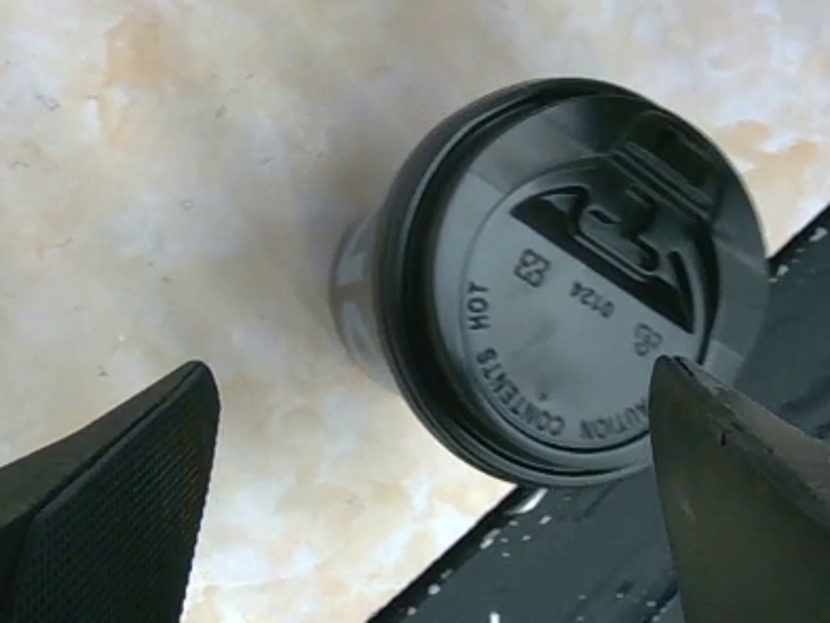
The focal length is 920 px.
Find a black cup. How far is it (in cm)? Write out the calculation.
Position in the image: (552, 262)
Edge pixels: (423, 421), (696, 133)
Size in the image = sqrt((696 - 423)**2 + (421 - 133)**2) = 397 px
Real size ~ 8.5 cm
Distance = focal length * real size / size in the image = 920 * 8.5 / 397 = 19.7 cm
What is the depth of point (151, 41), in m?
0.26
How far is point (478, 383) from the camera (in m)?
0.18
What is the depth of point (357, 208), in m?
0.28
